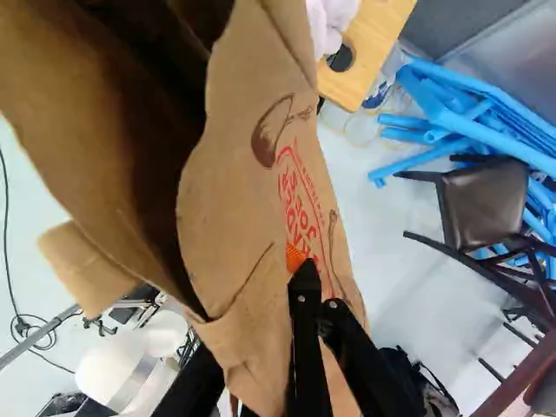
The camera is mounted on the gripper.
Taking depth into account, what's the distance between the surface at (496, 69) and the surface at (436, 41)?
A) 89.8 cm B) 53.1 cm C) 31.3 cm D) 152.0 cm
C
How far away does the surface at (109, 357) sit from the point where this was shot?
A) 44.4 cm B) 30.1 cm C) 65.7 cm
A
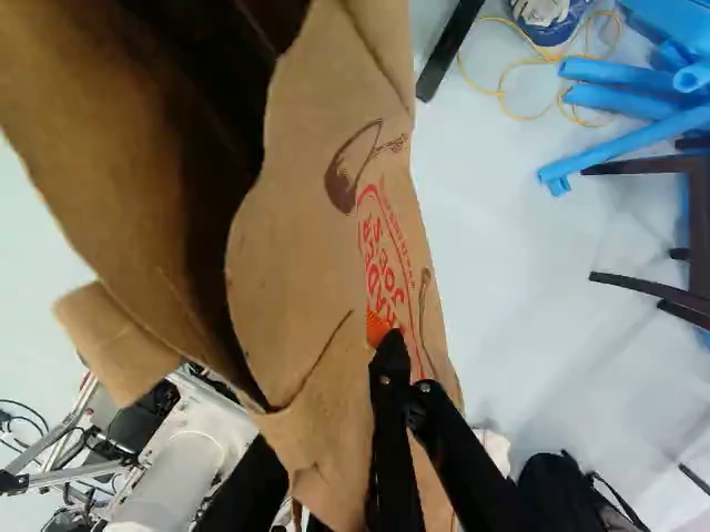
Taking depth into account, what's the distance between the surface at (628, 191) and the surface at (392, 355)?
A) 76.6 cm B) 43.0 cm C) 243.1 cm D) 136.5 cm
D
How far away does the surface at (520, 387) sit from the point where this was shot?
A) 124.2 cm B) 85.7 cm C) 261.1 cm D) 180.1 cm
A
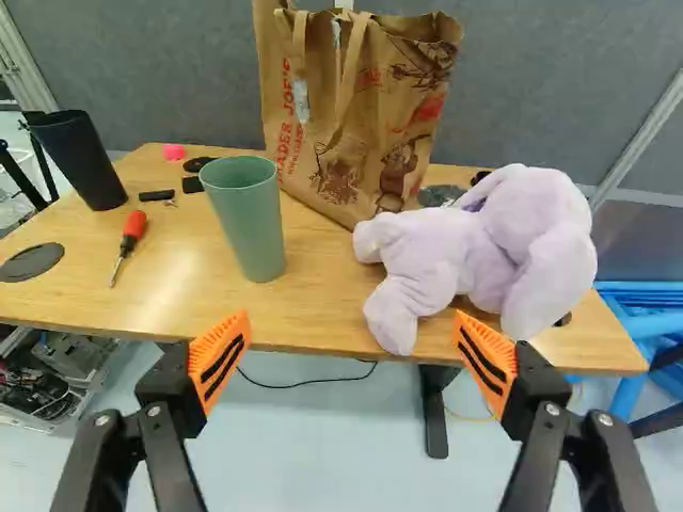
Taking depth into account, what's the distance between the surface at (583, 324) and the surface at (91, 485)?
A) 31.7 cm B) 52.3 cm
B
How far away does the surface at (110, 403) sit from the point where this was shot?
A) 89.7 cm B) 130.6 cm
A
